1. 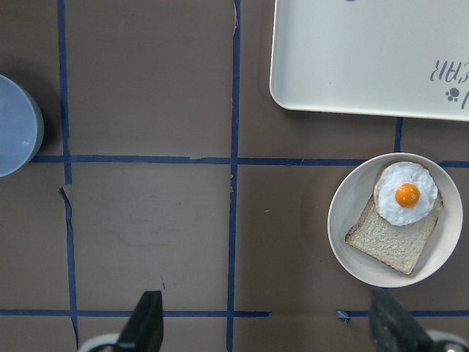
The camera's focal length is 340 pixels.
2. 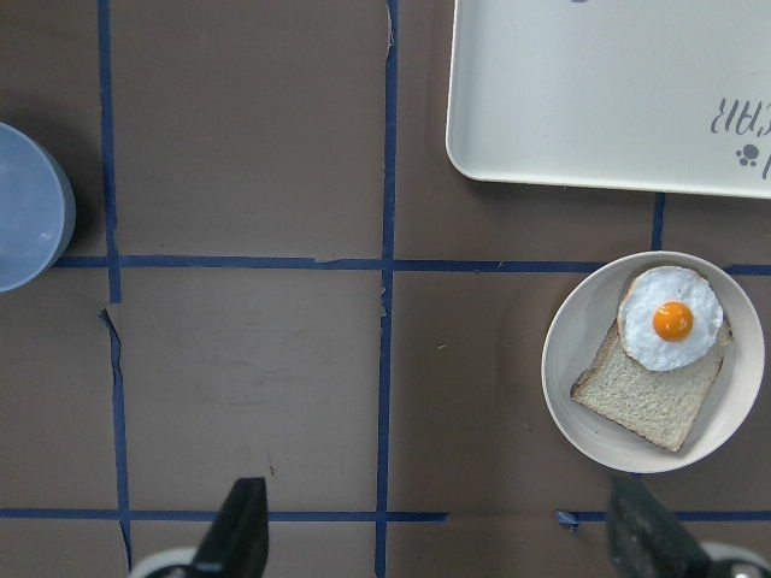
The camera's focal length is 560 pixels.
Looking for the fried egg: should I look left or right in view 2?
Right.
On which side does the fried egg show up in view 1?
Right.
